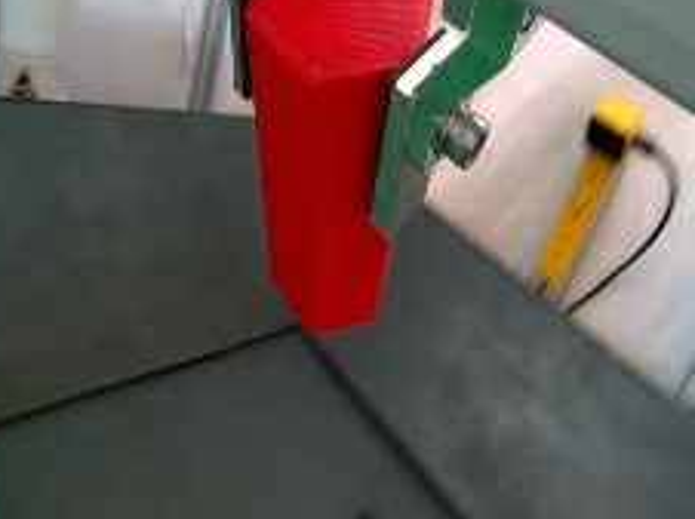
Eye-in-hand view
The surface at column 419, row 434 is 0.024 meters above the table.
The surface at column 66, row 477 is 0.000 meters above the table.
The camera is 0.340 meters above the table.
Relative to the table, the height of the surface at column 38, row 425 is 0.000 meters.
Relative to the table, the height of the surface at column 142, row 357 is 0.015 meters.
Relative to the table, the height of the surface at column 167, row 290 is 0.049 meters.
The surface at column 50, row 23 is 0.170 meters above the table.
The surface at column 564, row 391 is 0.112 meters above the table.
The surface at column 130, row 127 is 0.146 meters above the table.
